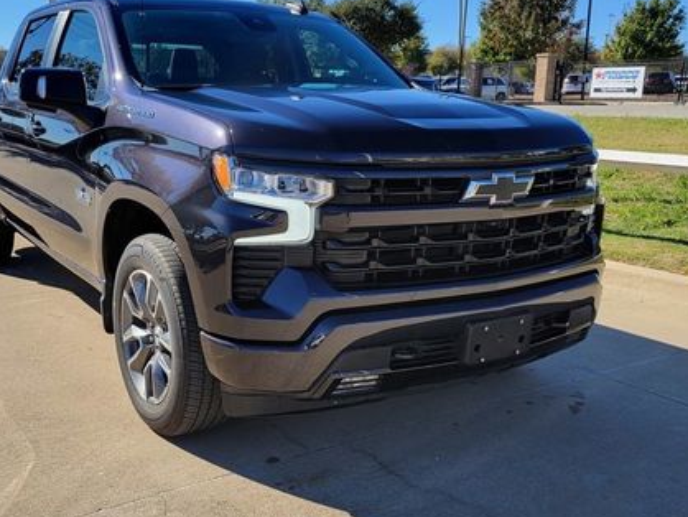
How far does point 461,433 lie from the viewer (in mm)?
3706

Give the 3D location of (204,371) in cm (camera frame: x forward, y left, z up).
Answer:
(310, 55, -44)

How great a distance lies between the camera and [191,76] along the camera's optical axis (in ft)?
12.6

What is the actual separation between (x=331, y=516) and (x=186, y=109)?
5.44 feet

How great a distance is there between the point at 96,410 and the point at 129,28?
75.6 inches

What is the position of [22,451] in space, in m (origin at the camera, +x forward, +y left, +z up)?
(3.32, 1.38, -0.83)

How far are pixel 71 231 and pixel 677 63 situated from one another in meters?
50.3

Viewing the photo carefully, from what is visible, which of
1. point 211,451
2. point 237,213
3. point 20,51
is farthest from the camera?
point 20,51

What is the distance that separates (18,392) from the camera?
12.9 ft

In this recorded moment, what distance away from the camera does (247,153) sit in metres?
2.81

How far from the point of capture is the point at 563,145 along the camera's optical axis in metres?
3.46

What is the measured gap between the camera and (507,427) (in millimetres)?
3802

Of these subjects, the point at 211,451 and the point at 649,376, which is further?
the point at 649,376

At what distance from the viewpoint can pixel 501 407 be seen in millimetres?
4029

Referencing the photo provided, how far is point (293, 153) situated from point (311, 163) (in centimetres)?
7

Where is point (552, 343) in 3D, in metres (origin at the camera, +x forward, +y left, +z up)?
(3.47, -0.88, -0.36)

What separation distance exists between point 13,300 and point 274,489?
3.18 meters

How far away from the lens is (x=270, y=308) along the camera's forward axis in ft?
9.14

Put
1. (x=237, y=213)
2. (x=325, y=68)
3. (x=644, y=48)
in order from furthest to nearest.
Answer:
(x=644, y=48) > (x=325, y=68) > (x=237, y=213)

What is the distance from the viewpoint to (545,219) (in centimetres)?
343

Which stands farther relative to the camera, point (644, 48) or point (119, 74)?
point (644, 48)

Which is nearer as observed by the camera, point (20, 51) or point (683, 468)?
point (683, 468)

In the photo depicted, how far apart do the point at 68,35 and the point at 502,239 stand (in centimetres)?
288
